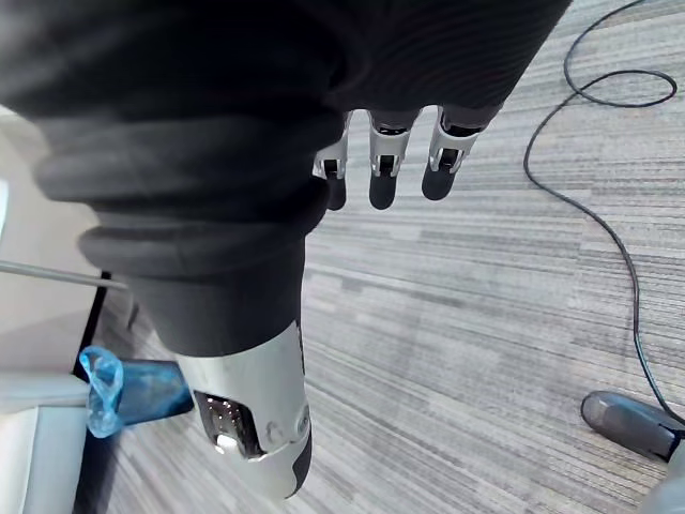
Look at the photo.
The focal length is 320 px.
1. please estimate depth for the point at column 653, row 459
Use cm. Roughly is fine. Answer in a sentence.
Along the camera's viewing axis, the point at column 653, row 459 is 43 centimetres out.
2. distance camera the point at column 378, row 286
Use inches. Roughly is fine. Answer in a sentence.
Relative to the camera, the point at column 378, row 286 sits at a depth of 30 inches.
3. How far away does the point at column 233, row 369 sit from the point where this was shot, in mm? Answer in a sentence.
The distance from the camera to the point at column 233, row 369 is 73 millimetres.
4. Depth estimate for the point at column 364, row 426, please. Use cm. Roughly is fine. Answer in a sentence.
Looking through the camera, the point at column 364, row 426 is about 70 centimetres away.
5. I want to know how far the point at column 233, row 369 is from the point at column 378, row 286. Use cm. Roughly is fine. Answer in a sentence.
The straight-line distance between the point at column 233, row 369 and the point at column 378, row 286 is 69 centimetres.
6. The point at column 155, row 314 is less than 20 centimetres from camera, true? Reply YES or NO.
YES
